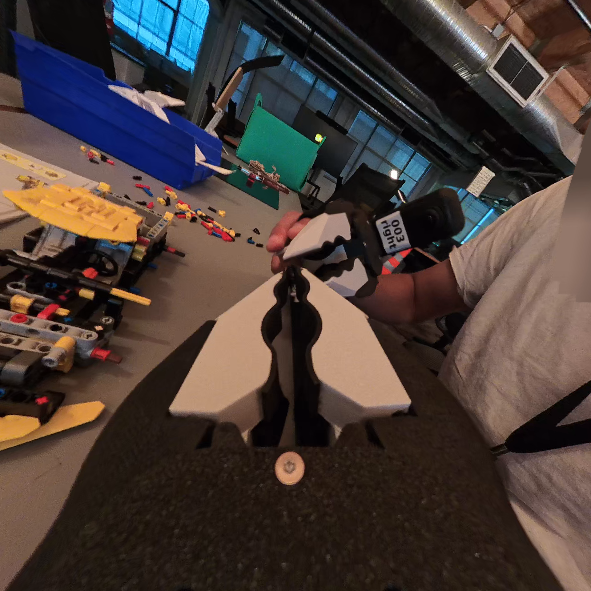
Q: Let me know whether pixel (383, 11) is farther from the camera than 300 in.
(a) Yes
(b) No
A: b
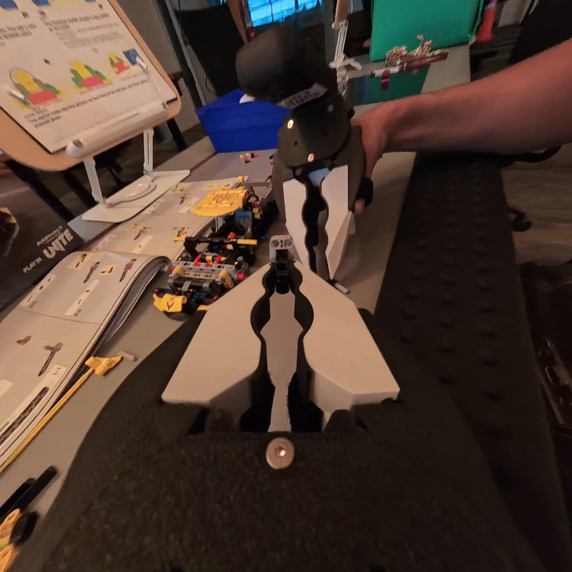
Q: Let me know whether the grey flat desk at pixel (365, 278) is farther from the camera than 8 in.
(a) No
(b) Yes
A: b
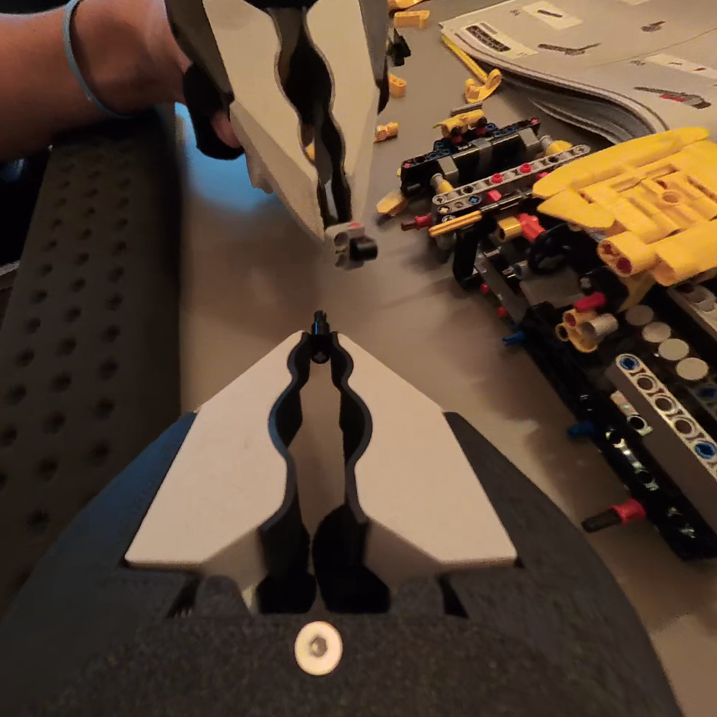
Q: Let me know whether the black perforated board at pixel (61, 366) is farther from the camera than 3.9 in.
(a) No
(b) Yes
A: b
